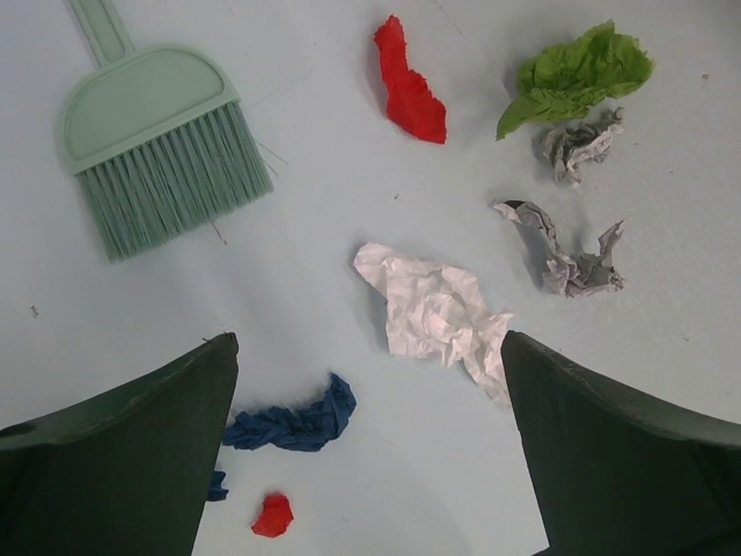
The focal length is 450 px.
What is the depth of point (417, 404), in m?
0.32
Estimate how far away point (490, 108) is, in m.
0.30
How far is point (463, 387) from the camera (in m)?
0.32
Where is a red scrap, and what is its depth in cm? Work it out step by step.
Pixel: (412, 107)
Edge pixels: (375, 33), (432, 142)
Size in pixels = √((432 - 375)² + (142 - 33)²) = 123 px
True size ≈ 7.7 cm
Depth = focal length × true size / size in pixels = 450 × 7.7 / 123 = 28.2 cm
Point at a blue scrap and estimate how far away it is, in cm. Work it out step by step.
Pixel: (305, 429)
Edge pixels: (238, 449), (355, 399)
Size in pixels = √((355 - 238)² + (449 - 399)²) = 127 px
True size ≈ 8.8 cm
Depth = focal length × true size / size in pixels = 450 × 8.8 / 127 = 31.2 cm
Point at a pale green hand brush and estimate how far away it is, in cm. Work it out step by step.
Pixel: (163, 155)
Edge pixels: (62, 145), (223, 74)
Size in pixels = √((223 - 62)² + (145 - 74)²) = 176 px
True size ≈ 11.7 cm
Depth = focal length × true size / size in pixels = 450 × 11.7 / 176 = 29.9 cm
